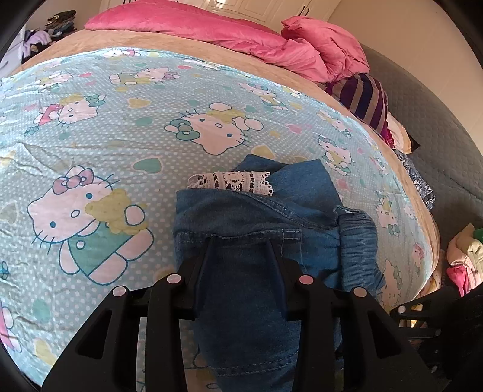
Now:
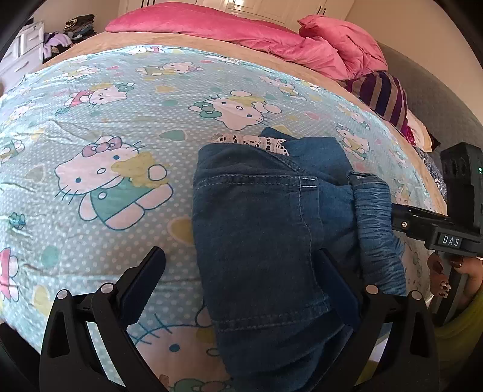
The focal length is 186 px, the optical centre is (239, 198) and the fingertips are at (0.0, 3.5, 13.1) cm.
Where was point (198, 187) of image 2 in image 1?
[180, 240]
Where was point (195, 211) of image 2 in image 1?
[180, 265]
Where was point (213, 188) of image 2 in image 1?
[197, 246]
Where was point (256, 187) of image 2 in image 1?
[240, 245]
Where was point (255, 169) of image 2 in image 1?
[238, 226]
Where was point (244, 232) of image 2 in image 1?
[232, 291]
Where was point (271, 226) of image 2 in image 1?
[257, 283]
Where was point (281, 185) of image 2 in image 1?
[264, 240]
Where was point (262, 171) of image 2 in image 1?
[245, 230]
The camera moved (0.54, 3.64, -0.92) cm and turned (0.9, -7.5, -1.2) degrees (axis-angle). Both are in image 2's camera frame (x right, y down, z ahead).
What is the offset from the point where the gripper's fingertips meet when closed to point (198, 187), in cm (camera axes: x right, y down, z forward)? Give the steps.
In image 1: (180, 240)
Lens distortion: small
With the camera's turn undone = (180, 240) rotated by (-0.9, 7.5, 1.2) degrees = (205, 241)
Disparity in y = 241 − 187 = 54 px
Pixels from centre = 241 − 198 = 43 px
Depth = (focal length × move down − pixels from centre × move ahead) / disparity = (186 × 3.64 − 43 × (-0.92)) / 54 = (677.04 − (-39.56)) / 54 = 716.6 / 54 = 13.3 cm
Right of the camera = (x − centre x) × depth / focal length = (198 − 239) × 13.3 / 186 = -2.9 cm
Down from the camera = (y − centre y) × depth / focal length = (187 − 198) × 13.3 / 186 = -0.8 cm
Offset = (right, down, depth) − fingertips = (-2.9, -0.8, 13.3) − (0.0, 3.5, 13.1) = (-2.9, -4.3, 0.2) cm
Between the fingers? no
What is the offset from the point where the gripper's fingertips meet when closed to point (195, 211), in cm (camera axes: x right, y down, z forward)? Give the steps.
In image 1: (180, 265)
Lens distortion: too large to triangulate
Depth by eye ≈ 12.5 cm
Right of the camera = (x − centre x) × depth / focal length = (195 − 239) × 12.5 / 186 = -3.0 cm
Down from the camera = (y − centre y) × depth / focal length = (211 − 198) × 12.5 / 186 = 0.9 cm
Offset = (right, down, depth) − fingertips = (-3.0, 0.9, 12.5) − (0.0, 3.5, 13.1) = (-3.0, -2.6, -0.6) cm
Between the fingers? no
